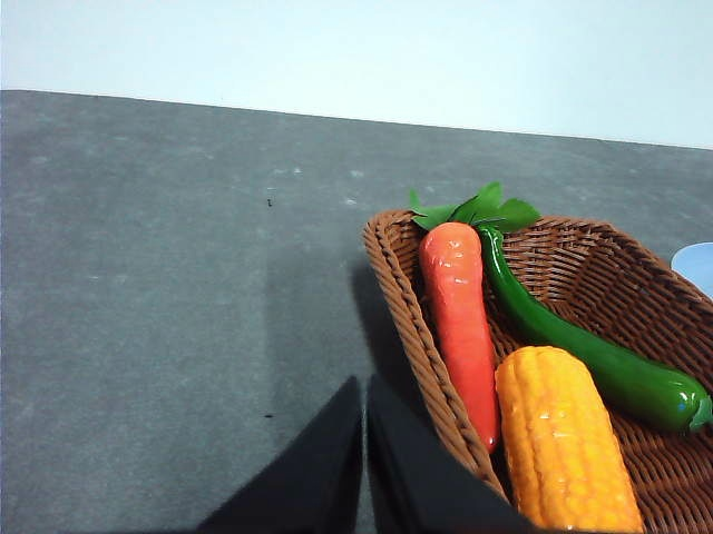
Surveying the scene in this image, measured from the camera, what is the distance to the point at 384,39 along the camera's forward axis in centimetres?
67.9

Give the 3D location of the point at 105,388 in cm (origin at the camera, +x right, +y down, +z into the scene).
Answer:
(-14.0, 6.5, 26.8)

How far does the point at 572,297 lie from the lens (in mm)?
377

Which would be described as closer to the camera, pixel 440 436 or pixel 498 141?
pixel 440 436

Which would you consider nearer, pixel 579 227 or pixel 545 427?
pixel 545 427

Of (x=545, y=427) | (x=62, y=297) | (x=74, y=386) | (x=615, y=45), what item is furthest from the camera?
(x=615, y=45)

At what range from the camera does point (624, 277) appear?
13.75 inches

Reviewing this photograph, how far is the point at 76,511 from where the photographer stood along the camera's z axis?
0.696ft

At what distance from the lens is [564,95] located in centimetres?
77.1

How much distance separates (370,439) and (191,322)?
243 mm

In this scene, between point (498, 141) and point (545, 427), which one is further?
point (498, 141)

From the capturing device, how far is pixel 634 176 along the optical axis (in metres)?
0.69

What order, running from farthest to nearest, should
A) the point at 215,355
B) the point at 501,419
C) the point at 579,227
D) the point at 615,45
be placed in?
the point at 615,45 > the point at 579,227 > the point at 215,355 > the point at 501,419

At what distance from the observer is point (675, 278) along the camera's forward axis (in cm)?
32.1

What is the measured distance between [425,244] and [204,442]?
0.17m

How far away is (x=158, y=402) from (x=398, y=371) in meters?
0.13

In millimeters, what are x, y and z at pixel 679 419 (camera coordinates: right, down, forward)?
(154, 77, 255)

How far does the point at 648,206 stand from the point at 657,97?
0.30m

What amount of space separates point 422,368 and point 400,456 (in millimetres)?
134

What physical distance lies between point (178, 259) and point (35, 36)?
1.442ft

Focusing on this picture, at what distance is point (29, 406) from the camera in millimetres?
252

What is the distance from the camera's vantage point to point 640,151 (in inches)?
31.82

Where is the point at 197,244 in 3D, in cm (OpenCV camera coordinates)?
(-13.5, -1.7, 39.7)
